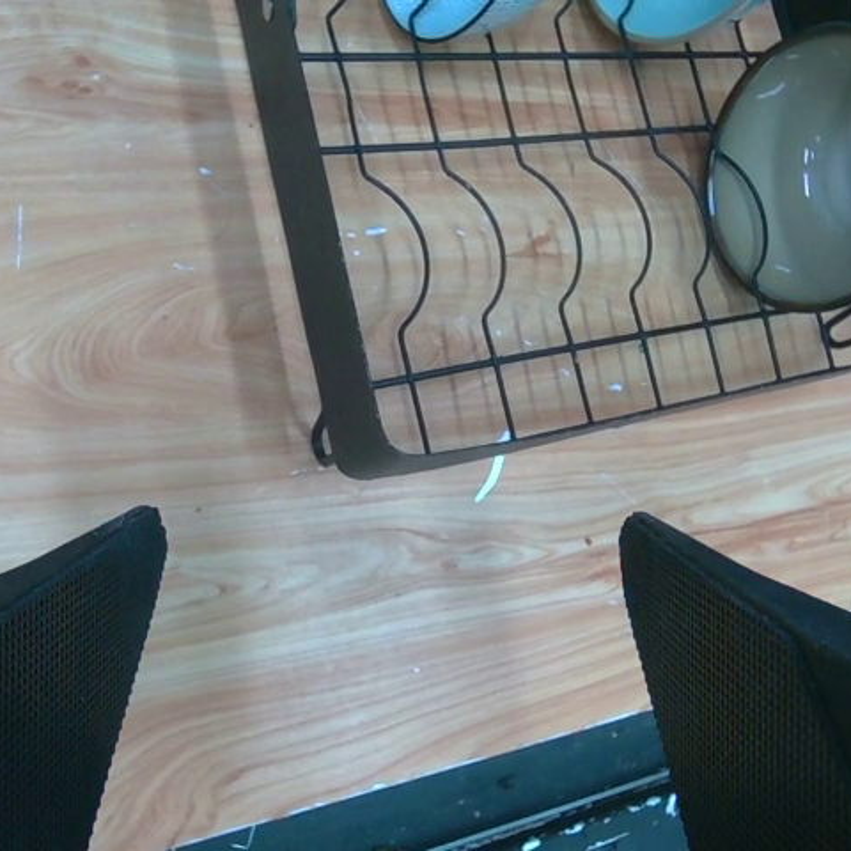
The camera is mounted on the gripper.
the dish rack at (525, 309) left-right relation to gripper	right
